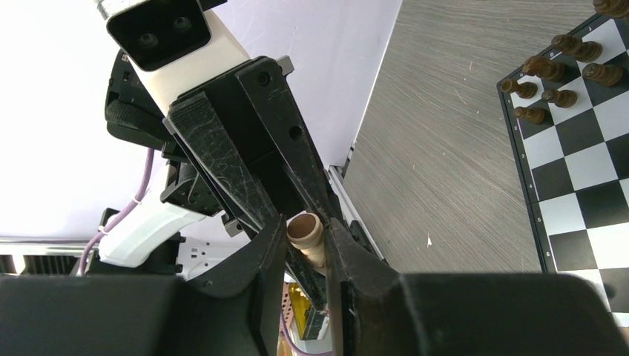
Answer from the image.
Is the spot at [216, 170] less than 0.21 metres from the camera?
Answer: yes
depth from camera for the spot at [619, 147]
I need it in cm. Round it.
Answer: around 24 centimetres
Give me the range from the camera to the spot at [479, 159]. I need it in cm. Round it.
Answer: around 39 centimetres
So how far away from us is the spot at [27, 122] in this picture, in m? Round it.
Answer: around 0.62 metres
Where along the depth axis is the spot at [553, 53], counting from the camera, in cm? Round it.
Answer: around 30 centimetres
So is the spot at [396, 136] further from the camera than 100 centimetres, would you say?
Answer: no
